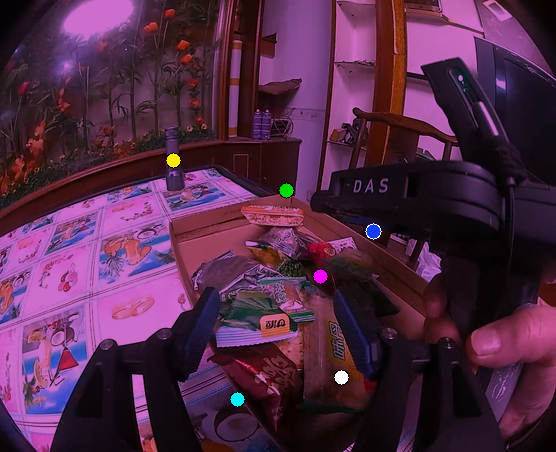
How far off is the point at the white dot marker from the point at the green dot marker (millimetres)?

1693 millimetres.

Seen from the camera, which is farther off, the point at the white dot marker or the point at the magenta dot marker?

The point at the magenta dot marker.

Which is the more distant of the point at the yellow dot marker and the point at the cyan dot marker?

The point at the yellow dot marker.

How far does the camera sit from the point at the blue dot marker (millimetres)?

804 millimetres.

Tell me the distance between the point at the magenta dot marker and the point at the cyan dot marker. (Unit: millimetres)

147 millimetres.

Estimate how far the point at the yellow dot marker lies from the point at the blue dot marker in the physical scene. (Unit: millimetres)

748 millimetres.

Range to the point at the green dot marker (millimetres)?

1739 millimetres.

